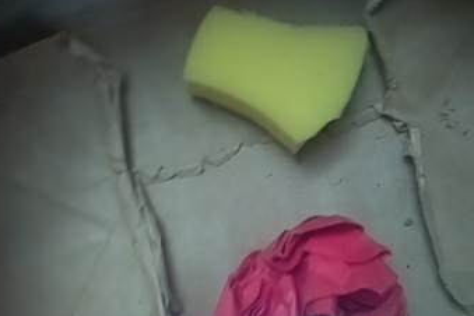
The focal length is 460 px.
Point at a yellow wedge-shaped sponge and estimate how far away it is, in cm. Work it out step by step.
Pixel: (285, 76)
Endpoints: (200, 26), (347, 100)
Apparent size = √((347 − 200)² + (100 − 26)²) = 165 px
Real size ≈ 5.3 cm
Distance from the camera = focal length × real size ÷ apparent size = 460 × 5.3 ÷ 165 = 14.8 cm
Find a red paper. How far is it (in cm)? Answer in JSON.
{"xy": [270, 309], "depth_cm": 14.3}
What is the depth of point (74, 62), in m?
0.17
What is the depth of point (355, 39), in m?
0.15
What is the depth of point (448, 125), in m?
0.17
